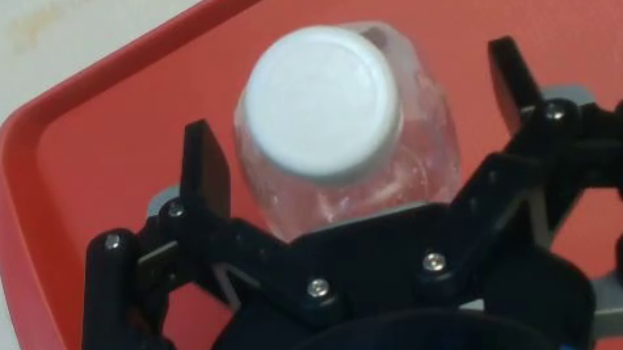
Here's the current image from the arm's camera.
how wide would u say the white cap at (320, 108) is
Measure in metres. 0.033 metres.
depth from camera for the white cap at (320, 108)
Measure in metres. 0.165 metres.
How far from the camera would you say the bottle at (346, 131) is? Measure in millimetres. 164 millimetres.
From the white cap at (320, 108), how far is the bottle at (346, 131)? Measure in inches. 0.3 inches.
